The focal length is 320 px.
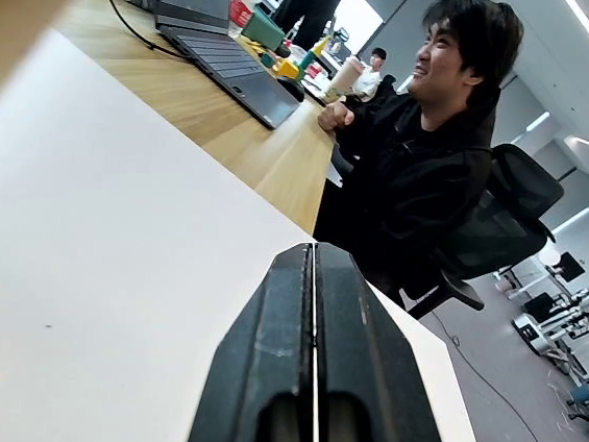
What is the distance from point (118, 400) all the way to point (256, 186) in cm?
30.7

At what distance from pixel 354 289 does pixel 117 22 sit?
587 millimetres

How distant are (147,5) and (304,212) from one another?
0.482 metres

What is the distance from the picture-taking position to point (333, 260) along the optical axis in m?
0.079

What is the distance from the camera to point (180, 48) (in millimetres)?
580

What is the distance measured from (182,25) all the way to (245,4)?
0.437 meters

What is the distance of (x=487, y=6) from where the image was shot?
0.746m

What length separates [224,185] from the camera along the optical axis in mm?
352

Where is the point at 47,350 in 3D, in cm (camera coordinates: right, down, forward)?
(-11.3, 5.9, 14.7)

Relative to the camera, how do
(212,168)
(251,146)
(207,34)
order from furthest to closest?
(207,34) → (251,146) → (212,168)

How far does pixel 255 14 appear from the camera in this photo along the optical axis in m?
1.027

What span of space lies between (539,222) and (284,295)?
1.130 meters

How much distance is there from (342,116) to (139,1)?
1.864 feet

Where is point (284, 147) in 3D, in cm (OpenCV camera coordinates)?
(-1.9, -13.8, 60.7)

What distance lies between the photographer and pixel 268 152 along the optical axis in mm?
527

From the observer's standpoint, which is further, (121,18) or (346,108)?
(346,108)

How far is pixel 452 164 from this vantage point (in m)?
0.817

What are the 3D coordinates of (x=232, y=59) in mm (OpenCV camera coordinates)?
(-136, -358, 741)

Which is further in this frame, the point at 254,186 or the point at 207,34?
the point at 207,34

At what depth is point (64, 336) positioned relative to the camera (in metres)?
0.156

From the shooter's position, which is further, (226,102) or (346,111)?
(346,111)

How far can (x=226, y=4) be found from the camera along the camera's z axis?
2.713 ft

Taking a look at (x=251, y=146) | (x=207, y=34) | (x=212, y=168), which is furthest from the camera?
(x=207, y=34)
